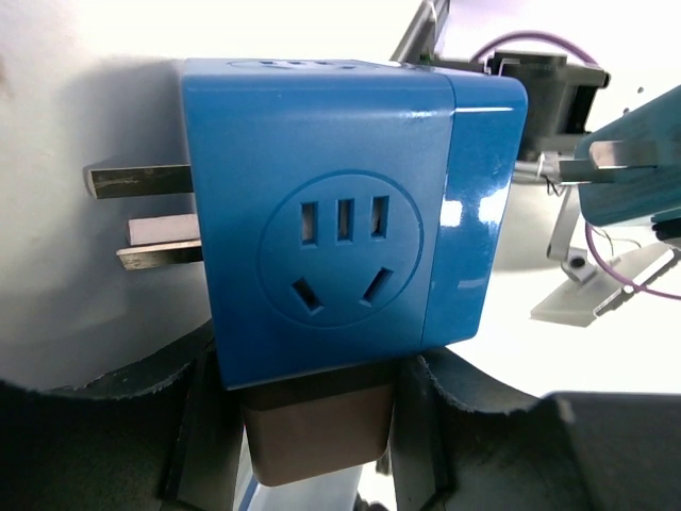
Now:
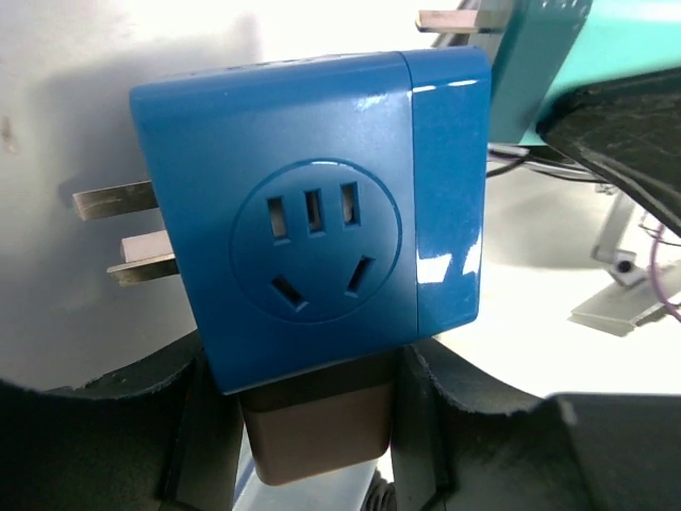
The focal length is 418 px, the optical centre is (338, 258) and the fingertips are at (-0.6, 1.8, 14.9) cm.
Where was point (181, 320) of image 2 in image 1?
[186, 319]
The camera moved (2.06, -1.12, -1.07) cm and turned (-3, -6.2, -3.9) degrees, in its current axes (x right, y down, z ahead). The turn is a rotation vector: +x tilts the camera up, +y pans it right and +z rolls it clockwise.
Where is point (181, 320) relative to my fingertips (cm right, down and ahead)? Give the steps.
In image 1: (186, 319)
Lens distortion: small
With the camera's turn undone = (186, 319) rotated by (3, 6.2, 3.9) degrees = (233, 287)
Parallax in x = 233 - 181 = 52 px
Pixels from centre = 233 - 338 = -105 px
Depth = (focal length * move right - pixels from centre * move ahead) / parallax = (418 * 2.06 - (-105) * (-1.07)) / 52 = (861.08 - 112.35) / 52 = 748.73 / 52 = 14.4 cm
Right of the camera = (x - centre x) * depth / focal length = (181 - 338) * 14.4 / 418 = -5.4 cm
Down from the camera = (y - centre y) * depth / focal length = (320 - 258) * 14.4 / 418 = 2.1 cm
Offset = (right, down, depth) - fingertips = (-5.4, 2.1, 14.4) - (-0.6, 1.8, 14.9) = (-4.8, 0.3, -0.5) cm
Between the fingers? maybe
